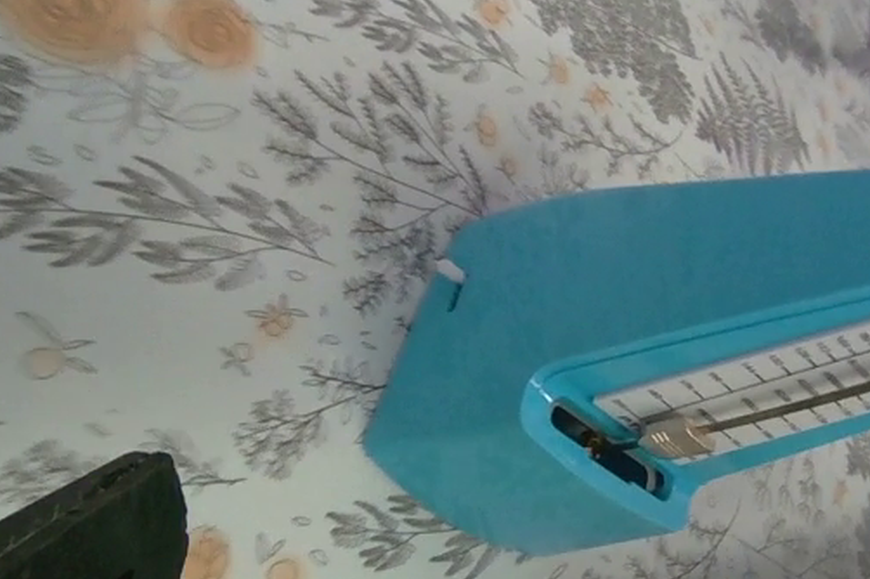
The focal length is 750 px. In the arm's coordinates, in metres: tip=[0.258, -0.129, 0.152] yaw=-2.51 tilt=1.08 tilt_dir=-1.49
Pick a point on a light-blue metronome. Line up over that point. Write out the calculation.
Light-blue metronome: pixel (673, 330)
Going straight down, the gripper lands at: (145, 527)
Offset right in the image ~ 0.084 m
Offset up in the image ~ 0.045 m
Image right, in the arm's axes = (cos(yaw), sin(yaw)) = (cos(-2.51), sin(-2.51)) = (-0.807, -0.590)
Image up, in the arm's axes = (-sin(yaw), cos(yaw)) = (0.590, -0.807)
Move = offset right * image right + offset up * image up = 0.084 * (-0.807, -0.590) + 0.045 * (0.590, -0.807) = (-0.041, -0.086) m
Target = tip + move = (0.258, -0.129) + (-0.041, -0.086) = (0.217, -0.215) m
Length of the move = sqrt((-0.041)**2 + (-0.086)**2) = 0.095 m
Already lined up (within 0.02 m)? 0.095 >= 0.02, so no
